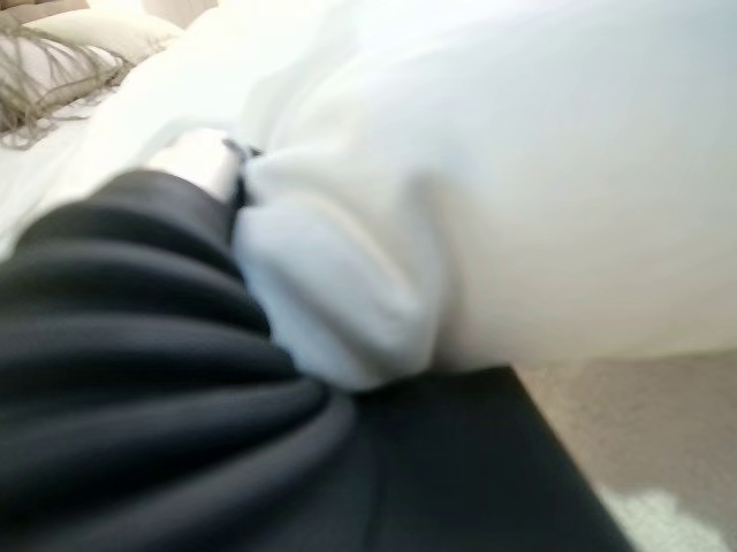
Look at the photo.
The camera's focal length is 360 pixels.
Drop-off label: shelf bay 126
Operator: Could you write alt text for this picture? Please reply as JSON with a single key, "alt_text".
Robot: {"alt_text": "Blurry close-up of a black ribbed gripper part against pale bedding, with pillows in the top left corner"}
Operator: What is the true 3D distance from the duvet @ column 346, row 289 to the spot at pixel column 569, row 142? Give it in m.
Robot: roughly 0.057 m
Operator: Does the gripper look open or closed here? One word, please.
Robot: Closed
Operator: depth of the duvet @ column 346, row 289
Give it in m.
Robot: roughly 0.074 m
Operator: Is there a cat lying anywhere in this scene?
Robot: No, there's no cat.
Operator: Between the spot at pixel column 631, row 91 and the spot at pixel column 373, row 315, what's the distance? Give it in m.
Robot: roughly 0.070 m
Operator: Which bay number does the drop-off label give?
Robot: The label gives shelf bay 126.
